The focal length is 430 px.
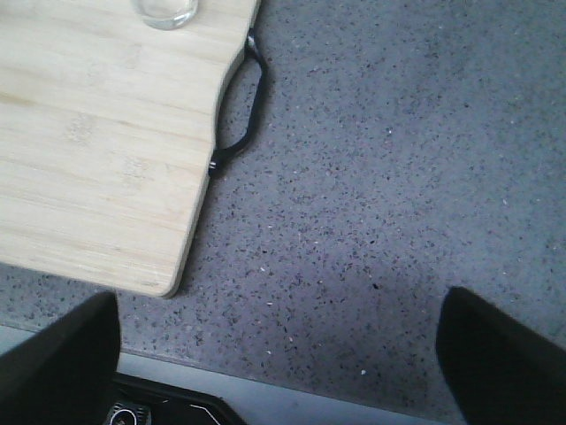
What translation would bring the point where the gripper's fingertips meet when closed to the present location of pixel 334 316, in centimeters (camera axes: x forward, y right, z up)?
(14.7, 2.9, -3.7)

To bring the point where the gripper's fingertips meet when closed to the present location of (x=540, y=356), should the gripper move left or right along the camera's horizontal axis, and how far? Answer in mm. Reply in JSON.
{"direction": "right", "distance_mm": 47}

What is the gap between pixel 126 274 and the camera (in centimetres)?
24.7

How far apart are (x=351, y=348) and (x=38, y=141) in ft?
0.752

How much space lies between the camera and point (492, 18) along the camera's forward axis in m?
0.346

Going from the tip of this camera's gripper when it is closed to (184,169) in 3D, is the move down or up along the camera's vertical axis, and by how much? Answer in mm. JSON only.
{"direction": "up", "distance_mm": 53}

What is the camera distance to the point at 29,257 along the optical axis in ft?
0.811

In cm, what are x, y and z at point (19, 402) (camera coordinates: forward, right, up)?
(7.3, -4.5, -3.3)

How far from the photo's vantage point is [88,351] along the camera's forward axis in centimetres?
9.7

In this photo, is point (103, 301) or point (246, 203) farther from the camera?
point (246, 203)

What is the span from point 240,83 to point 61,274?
0.171 metres

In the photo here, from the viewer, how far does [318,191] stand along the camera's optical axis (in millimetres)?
290

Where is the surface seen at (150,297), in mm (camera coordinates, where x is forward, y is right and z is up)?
(262, -82, -57)

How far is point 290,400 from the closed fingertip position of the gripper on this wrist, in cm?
15.3

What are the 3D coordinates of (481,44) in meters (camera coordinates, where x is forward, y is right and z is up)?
(0.337, 0.151, 0.122)

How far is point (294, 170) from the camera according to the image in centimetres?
29.4

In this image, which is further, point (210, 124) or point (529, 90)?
point (529, 90)

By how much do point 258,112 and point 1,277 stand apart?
0.190 metres

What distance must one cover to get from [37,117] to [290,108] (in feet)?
0.537

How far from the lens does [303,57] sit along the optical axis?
32.3cm

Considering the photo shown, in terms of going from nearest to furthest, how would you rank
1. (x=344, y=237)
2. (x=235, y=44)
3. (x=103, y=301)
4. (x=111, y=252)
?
(x=103, y=301) → (x=111, y=252) → (x=344, y=237) → (x=235, y=44)

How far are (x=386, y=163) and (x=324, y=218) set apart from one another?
0.196 ft

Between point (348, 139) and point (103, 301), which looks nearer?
point (103, 301)

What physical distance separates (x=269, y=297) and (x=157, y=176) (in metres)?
0.101

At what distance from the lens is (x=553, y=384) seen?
74 mm

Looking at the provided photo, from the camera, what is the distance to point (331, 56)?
12.81 inches

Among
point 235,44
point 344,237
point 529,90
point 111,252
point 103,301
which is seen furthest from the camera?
point 529,90
